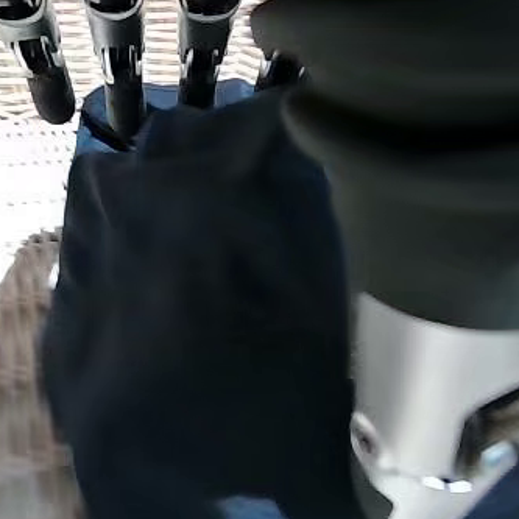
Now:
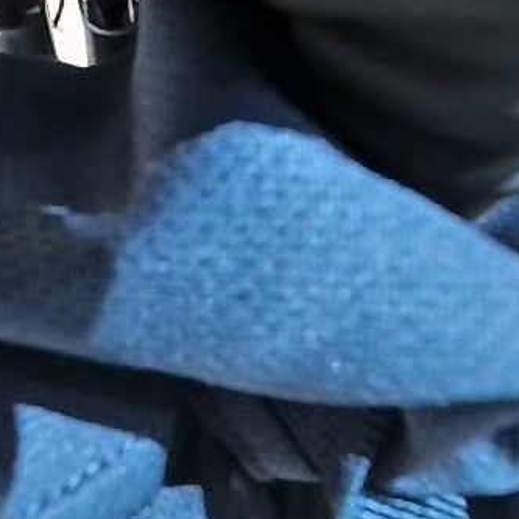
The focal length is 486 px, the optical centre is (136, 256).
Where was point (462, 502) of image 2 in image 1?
out of view
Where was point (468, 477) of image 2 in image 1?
out of view
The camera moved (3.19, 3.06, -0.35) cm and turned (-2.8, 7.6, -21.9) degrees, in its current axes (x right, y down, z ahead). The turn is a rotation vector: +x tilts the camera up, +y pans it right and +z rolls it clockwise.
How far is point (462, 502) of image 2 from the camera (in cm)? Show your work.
In image 1: out of view, so can't triangulate
Depth by eye ≈ 7.2 cm
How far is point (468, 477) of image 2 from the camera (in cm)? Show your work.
In image 1: out of view, so can't triangulate
Depth by eye ≈ 6.2 cm
